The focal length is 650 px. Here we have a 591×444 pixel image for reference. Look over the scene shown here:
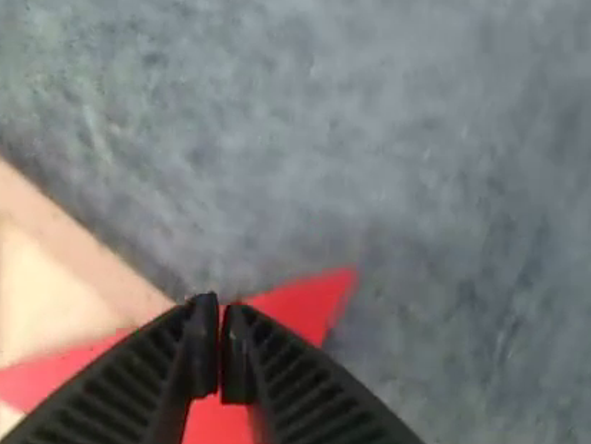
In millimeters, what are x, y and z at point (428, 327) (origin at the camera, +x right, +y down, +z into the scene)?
(37, 30, 188)

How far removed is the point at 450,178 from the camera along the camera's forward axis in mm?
192

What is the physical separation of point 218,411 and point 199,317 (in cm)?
6.0

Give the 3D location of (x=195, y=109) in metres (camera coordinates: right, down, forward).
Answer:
(-0.028, -0.032, 0.180)

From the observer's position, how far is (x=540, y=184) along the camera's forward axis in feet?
0.644

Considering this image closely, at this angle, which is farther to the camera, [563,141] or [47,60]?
[563,141]

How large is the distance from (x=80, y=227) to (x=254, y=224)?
0.154 ft

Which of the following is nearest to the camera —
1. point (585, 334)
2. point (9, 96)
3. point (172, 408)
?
point (172, 408)

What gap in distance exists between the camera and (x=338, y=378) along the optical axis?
0.345ft

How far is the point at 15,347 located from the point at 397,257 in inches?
4.21

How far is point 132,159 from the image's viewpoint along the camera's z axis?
6.94 inches

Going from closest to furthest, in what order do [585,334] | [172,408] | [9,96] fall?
[172,408] → [9,96] → [585,334]

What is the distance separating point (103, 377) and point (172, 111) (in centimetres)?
9.7

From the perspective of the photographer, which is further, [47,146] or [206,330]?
[47,146]

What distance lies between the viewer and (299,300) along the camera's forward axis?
0.177 metres

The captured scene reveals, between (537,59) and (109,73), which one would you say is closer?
(109,73)

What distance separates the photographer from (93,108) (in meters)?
0.175

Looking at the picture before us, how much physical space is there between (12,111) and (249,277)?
0.260ft

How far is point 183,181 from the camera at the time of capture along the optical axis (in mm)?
178

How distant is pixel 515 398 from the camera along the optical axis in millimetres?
191

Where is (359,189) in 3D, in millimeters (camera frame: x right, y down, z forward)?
(18, -9, 187)

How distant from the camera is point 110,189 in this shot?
17.5cm

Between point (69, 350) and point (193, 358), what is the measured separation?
0.069m
